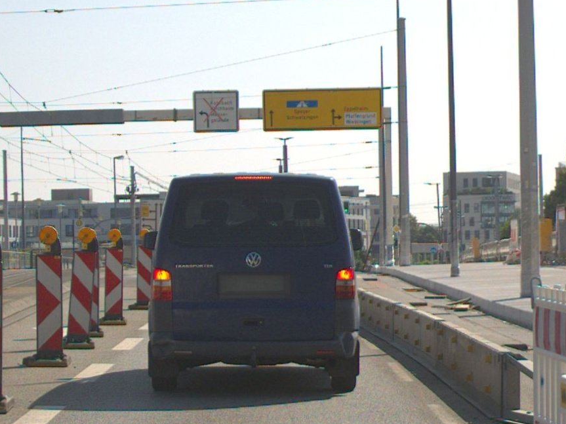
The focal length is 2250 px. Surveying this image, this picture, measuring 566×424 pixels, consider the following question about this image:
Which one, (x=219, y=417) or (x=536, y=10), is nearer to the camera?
(x=219, y=417)

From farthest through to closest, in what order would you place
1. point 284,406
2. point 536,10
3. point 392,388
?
point 536,10
point 392,388
point 284,406

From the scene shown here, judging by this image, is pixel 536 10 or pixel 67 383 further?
pixel 536 10

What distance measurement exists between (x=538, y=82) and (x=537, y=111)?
57cm

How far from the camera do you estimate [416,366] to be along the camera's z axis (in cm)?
2399

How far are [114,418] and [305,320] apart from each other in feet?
7.46

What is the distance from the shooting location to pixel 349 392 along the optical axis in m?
20.1

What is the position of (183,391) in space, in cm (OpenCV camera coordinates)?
(-86, 155, 1956)

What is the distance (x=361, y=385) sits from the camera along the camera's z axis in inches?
769

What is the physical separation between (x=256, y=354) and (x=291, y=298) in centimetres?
58

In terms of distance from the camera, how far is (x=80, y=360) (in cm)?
2399

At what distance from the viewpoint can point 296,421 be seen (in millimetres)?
17334

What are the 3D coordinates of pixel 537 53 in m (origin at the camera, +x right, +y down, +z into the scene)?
(4.82, -2.98, 42.56)

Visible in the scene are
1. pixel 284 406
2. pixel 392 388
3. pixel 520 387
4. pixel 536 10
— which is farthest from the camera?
pixel 536 10

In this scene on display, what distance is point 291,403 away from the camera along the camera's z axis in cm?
1905

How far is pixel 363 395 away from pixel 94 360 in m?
5.94

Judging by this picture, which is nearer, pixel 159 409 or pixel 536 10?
pixel 159 409

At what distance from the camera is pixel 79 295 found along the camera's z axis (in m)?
24.2

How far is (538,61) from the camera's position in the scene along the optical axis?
140 ft

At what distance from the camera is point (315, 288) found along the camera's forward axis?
62.5ft

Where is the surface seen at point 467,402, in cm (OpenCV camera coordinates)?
(159, 163, 1933)

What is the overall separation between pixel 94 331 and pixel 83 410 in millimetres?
9739

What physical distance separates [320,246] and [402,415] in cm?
186
